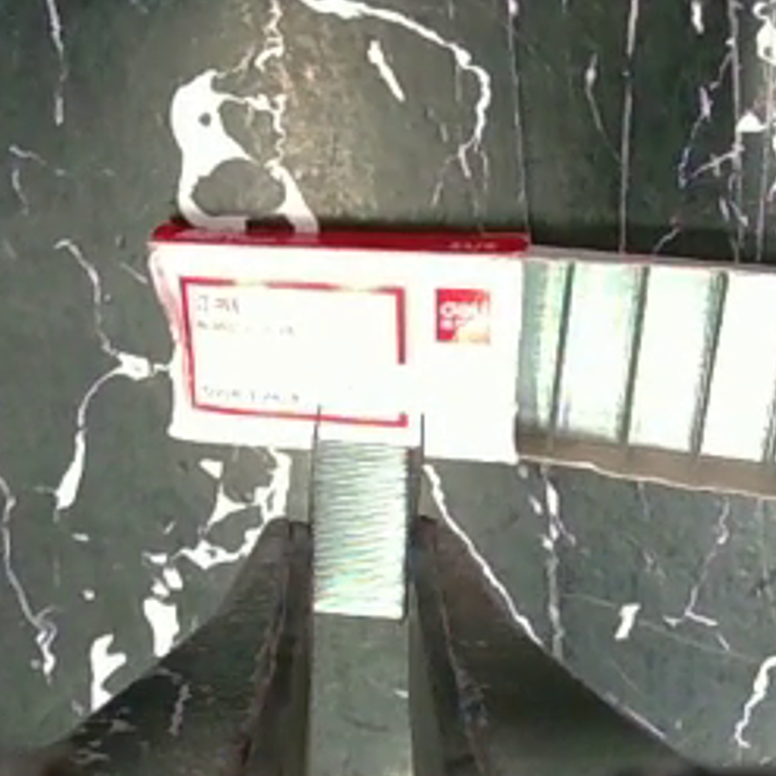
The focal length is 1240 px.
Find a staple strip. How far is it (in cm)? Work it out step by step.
Pixel: (362, 494)
Edge pixels: (362, 444), (362, 617)
Apparent size = 617 - 444 = 173 px
Real size ≈ 2.0 cm
Depth = focal length · real size / apparent size = 1240 · 2.0 / 173 = 14.3 cm
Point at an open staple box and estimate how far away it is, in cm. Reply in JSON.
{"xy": [529, 369], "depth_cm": 21.7}
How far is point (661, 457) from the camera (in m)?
0.222
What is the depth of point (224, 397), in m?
0.231
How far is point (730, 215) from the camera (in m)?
0.207
